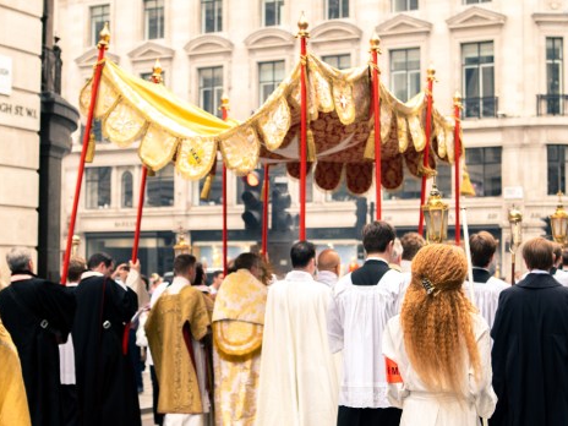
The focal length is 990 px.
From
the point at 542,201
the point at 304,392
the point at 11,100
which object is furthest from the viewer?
the point at 542,201

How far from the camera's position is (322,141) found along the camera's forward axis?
41.1ft

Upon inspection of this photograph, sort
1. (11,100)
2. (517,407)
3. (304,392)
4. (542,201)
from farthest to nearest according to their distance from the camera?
1. (542,201)
2. (11,100)
3. (304,392)
4. (517,407)

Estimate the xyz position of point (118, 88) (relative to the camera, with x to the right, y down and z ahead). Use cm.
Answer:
(-176, -132, 1054)

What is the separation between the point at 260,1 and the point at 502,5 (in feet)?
33.7

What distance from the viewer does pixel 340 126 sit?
11.7m

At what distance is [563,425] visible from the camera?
7.14m

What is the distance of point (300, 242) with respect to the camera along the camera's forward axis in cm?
908

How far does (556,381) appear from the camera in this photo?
7.18 meters

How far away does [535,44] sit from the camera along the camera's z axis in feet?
123

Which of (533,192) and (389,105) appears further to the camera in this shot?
(533,192)

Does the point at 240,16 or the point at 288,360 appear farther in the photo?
the point at 240,16

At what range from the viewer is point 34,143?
50.3 feet

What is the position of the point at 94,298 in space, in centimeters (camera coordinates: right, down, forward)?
(-190, 85, 997)

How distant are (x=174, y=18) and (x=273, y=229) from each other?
1172 inches

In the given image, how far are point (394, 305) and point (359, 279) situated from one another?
1.12 ft

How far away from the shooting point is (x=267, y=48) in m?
41.7

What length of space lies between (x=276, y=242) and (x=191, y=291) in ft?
18.2

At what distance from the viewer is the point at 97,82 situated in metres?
10.6

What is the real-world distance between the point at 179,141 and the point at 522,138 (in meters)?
29.1

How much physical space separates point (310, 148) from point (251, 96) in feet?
106

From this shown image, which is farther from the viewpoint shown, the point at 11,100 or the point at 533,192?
the point at 533,192

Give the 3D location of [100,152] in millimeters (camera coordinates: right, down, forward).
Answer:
(-8163, -2703, 44270)
